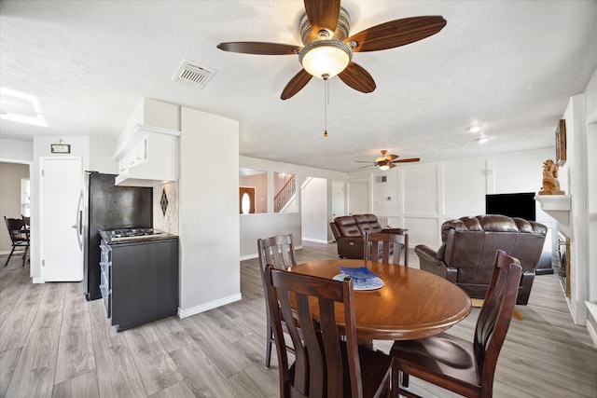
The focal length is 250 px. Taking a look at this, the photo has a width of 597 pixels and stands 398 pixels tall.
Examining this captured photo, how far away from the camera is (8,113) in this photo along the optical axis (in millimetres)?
3088

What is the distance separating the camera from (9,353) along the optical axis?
2.15 metres

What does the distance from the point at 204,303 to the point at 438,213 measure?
6396 millimetres

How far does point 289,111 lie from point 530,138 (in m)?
4.61

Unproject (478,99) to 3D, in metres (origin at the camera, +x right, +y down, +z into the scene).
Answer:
(2.06, -1.14, 2.81)

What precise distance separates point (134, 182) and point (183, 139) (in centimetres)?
110

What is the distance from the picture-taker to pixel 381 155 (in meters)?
6.08

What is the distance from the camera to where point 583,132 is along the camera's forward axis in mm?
2561

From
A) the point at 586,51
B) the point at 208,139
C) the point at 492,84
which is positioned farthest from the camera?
the point at 208,139

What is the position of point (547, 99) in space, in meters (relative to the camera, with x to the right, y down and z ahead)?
(2.85, -1.15, 2.81)

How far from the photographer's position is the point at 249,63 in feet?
6.79

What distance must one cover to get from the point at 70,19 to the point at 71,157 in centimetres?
360

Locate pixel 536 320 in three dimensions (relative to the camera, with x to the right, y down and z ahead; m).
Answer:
(2.66, 1.35, 2.74)

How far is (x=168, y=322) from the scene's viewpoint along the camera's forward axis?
2744 mm

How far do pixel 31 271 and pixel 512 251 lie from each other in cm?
727

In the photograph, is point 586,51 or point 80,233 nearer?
point 586,51

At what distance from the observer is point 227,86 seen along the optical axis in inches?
96.9

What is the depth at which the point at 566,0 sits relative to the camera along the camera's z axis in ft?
4.70

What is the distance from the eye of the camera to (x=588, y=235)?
2510 mm

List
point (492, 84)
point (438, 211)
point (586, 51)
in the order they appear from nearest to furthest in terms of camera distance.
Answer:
1. point (586, 51)
2. point (492, 84)
3. point (438, 211)

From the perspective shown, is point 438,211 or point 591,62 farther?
point 438,211

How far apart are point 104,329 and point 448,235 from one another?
12.9ft

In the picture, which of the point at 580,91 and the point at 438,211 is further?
the point at 438,211
